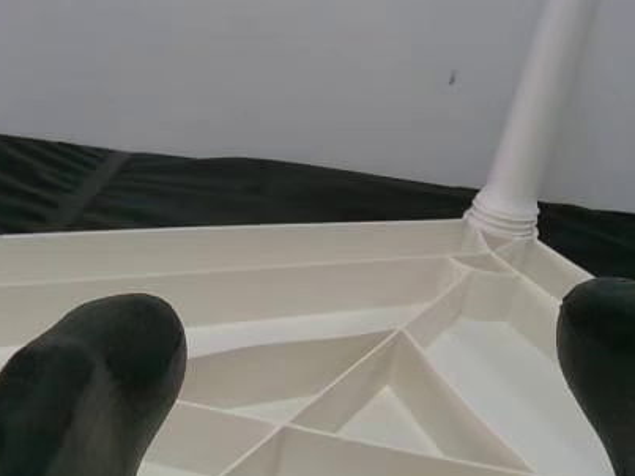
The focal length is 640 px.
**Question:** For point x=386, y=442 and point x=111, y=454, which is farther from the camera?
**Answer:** point x=386, y=442

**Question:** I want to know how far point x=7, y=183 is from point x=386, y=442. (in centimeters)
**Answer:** 36.4 cm

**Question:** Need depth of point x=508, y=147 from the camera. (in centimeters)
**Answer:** 41.9 cm

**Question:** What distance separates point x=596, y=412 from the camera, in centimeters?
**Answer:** 9.0 cm

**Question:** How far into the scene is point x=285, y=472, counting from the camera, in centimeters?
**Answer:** 22.9 cm

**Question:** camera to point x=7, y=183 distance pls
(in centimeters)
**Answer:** 48.2 cm

